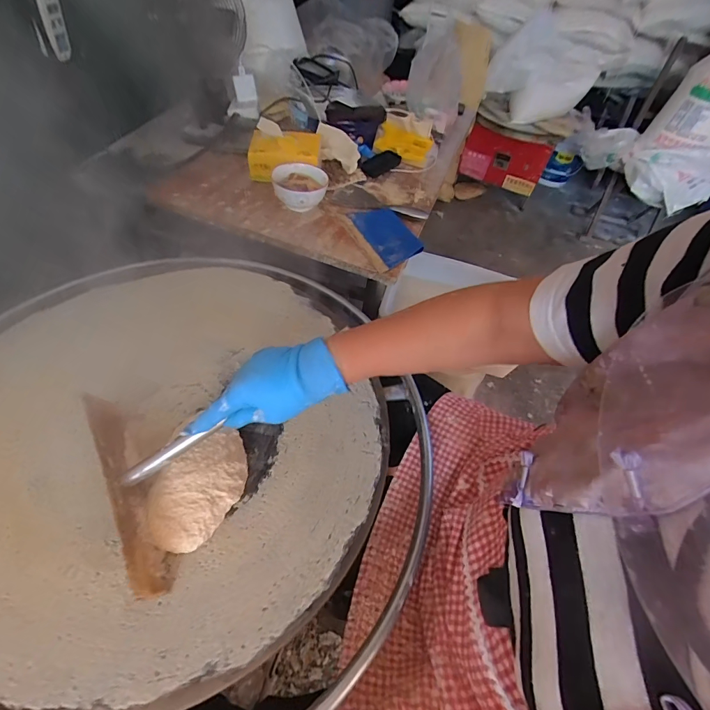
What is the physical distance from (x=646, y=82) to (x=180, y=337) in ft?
6.678

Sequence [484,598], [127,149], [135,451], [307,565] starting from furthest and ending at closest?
[127,149]
[135,451]
[307,565]
[484,598]

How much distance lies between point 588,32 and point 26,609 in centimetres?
184.8

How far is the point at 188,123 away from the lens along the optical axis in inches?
43.04

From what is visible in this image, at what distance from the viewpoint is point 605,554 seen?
22.6 cm

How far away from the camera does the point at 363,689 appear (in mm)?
440

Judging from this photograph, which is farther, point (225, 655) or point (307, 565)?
point (307, 565)

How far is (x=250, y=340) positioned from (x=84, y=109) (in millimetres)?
797

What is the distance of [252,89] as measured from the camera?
1.143 meters

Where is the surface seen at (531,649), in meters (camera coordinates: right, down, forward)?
(0.116, 0.194, 0.254)

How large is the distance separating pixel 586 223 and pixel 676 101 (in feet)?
2.162

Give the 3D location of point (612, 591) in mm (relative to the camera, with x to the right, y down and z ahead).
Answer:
(145, 133, 217)

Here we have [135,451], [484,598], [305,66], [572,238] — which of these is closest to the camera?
[484,598]

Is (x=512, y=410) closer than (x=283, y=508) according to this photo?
No

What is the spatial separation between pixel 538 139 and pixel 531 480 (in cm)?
182.7

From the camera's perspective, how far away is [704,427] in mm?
185

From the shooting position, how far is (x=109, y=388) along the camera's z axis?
0.521m

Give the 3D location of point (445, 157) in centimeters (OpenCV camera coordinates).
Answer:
(25.1, -54.7, 107.3)

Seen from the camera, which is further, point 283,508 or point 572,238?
point 572,238

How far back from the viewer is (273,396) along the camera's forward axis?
384 millimetres

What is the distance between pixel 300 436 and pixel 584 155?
1752 millimetres

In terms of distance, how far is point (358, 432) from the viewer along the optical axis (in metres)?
0.515

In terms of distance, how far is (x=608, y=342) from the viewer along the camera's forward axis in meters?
0.277
